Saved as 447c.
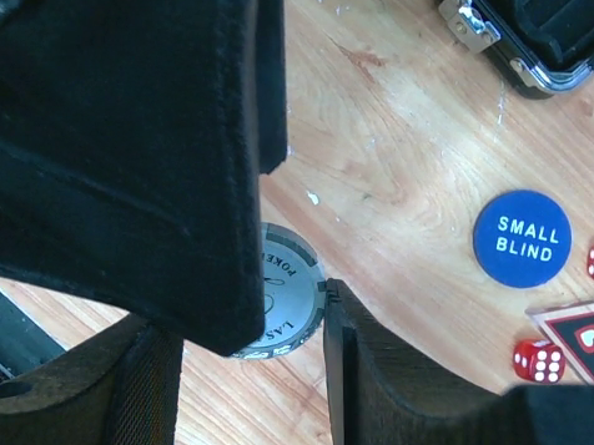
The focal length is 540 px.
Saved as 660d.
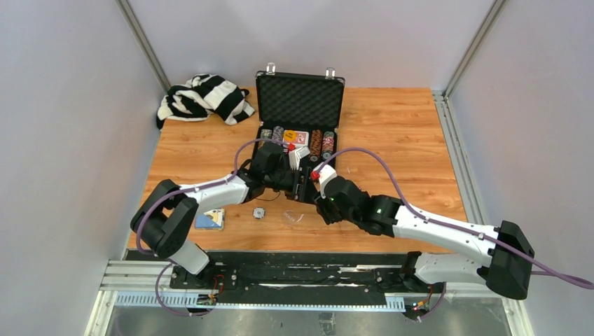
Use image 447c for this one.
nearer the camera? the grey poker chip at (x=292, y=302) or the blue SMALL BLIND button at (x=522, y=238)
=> The grey poker chip.
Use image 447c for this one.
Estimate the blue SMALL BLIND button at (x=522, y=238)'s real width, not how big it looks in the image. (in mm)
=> 49 mm.
